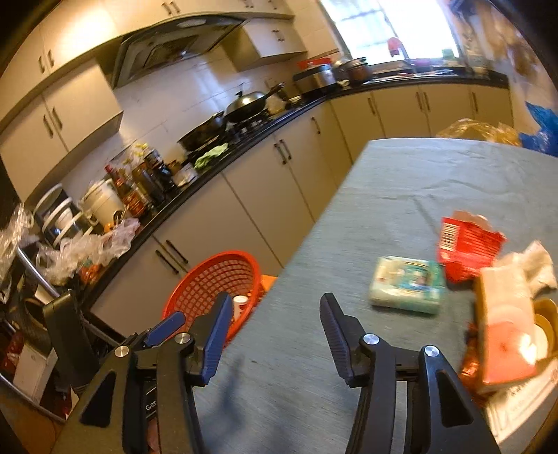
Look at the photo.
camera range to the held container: Not in this picture.
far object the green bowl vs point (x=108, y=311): Green bowl not found.
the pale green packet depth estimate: 173 mm.
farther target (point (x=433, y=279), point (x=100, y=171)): Point (x=100, y=171).
